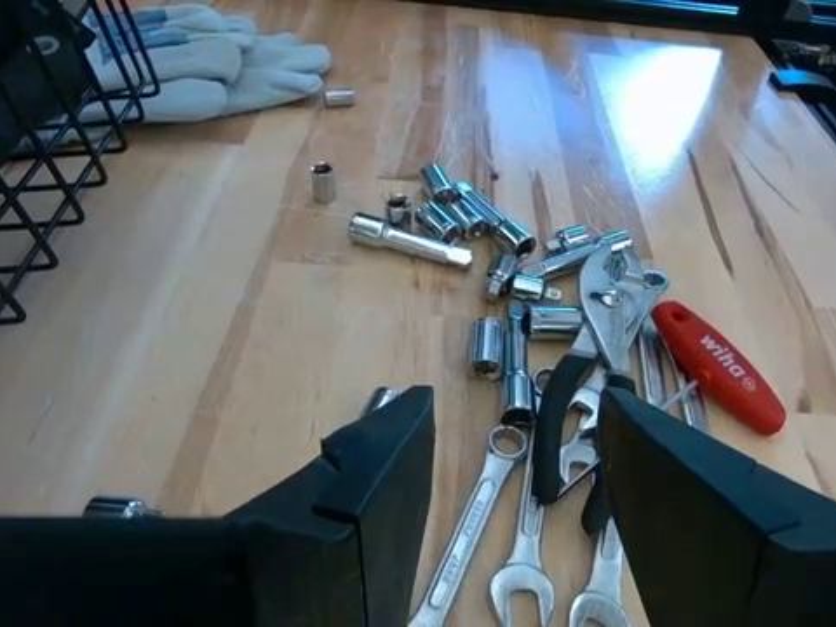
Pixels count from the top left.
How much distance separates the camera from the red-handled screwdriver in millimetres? 262
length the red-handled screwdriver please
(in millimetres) 79
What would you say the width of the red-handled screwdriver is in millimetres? 27
